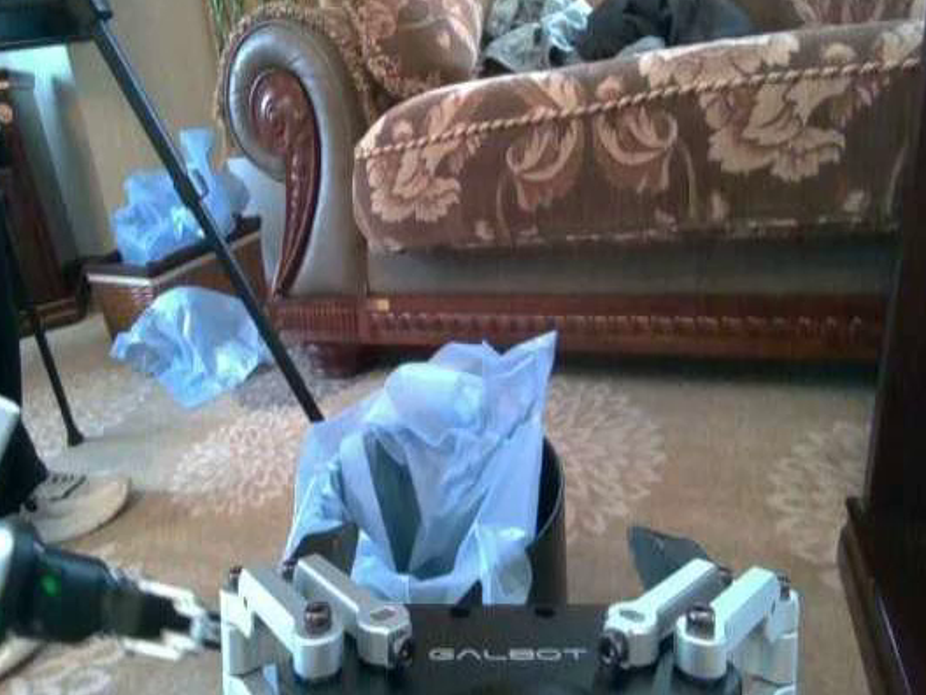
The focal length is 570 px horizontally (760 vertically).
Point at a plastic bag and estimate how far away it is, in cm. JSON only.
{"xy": [195, 339], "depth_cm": 150.7}
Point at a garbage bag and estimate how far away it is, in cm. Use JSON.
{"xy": [151, 225], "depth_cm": 165.2}
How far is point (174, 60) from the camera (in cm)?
278.5
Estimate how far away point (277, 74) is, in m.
1.191
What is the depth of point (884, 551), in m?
0.629
